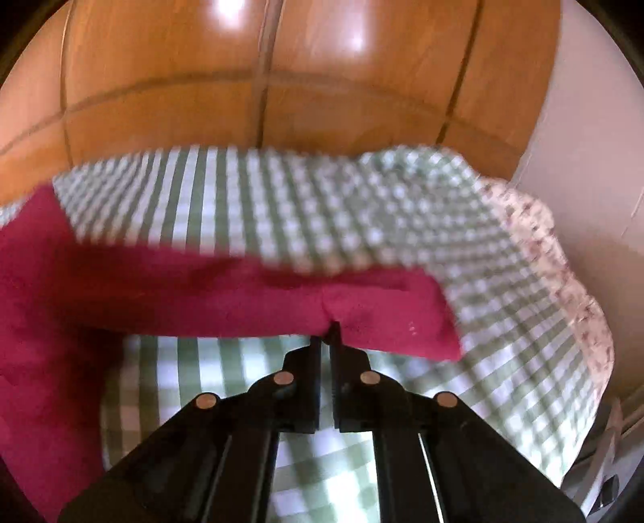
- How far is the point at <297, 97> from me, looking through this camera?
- It's roughly 352 millimeters from the lens.
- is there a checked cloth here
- Yep.
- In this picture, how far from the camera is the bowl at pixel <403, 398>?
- This image doesn't seem to have a bowl in it.
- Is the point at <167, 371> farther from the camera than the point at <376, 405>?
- Yep.
